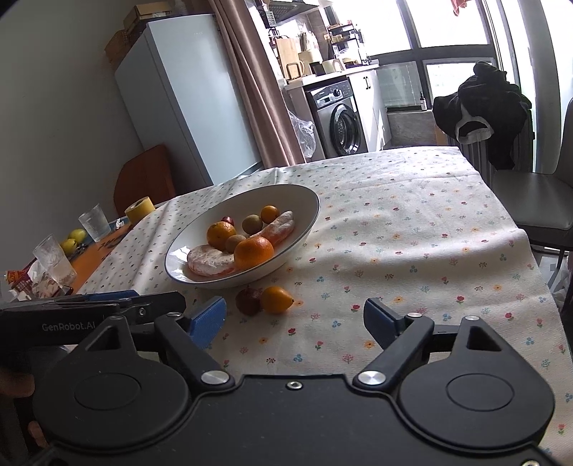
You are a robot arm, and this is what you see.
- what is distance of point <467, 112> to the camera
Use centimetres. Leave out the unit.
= 83.3
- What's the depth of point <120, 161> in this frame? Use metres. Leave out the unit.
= 1.213
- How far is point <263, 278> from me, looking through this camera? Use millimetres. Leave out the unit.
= 279
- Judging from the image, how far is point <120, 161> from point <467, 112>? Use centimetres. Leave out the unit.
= 171.1
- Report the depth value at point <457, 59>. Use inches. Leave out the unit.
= 67.9
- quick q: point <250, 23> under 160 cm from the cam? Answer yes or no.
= Yes
